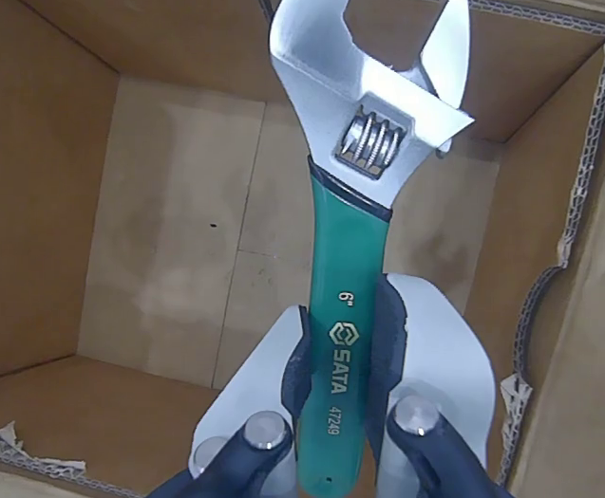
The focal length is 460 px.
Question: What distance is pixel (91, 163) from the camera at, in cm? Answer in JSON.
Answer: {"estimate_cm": 35.8}

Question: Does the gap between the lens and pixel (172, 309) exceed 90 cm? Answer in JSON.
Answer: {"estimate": false}

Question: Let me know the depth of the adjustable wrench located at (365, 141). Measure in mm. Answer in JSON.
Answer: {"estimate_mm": 110}

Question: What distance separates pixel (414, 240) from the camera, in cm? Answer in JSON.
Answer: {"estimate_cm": 33.5}

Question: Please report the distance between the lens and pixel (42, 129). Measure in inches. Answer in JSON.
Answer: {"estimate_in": 12.3}

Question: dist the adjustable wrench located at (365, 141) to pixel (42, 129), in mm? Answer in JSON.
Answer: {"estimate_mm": 275}

